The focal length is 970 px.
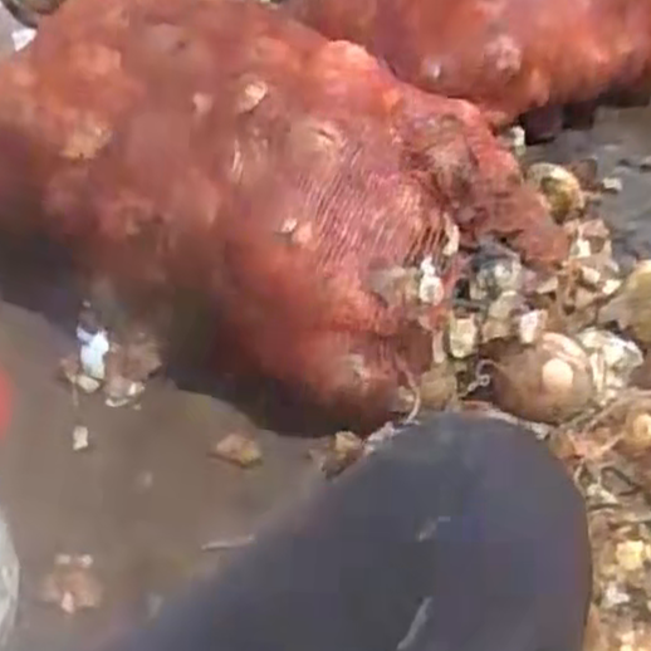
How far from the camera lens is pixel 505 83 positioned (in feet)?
4.32

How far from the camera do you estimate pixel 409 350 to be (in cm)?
91.9

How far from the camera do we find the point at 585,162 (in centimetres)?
141.9

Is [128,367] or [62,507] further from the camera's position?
[128,367]

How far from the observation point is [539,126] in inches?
59.63

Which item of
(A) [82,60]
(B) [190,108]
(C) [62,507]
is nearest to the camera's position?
(C) [62,507]

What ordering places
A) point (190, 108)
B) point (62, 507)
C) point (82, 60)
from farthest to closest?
point (82, 60) → point (190, 108) → point (62, 507)

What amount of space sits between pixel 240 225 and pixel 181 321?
0.12 m

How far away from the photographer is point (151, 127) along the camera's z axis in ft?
3.22

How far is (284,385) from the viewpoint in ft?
3.25

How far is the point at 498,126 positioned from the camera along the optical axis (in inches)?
52.25

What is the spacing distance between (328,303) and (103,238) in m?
0.27

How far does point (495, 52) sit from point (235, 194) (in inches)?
18.45

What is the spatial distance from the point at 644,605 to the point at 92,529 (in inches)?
19.30

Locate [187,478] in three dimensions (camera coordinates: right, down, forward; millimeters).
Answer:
(-135, 151, 940)

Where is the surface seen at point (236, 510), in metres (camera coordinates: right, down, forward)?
(-0.084, 0.176, 0.903)

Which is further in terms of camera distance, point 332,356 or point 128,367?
point 128,367

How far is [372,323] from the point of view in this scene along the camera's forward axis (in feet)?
3.01

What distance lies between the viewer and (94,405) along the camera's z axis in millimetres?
1021

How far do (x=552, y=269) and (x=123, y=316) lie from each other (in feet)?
1.51

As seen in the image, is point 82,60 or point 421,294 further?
point 82,60

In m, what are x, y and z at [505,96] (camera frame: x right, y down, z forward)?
(0.249, -0.315, 1.354)

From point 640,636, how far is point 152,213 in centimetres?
59.9
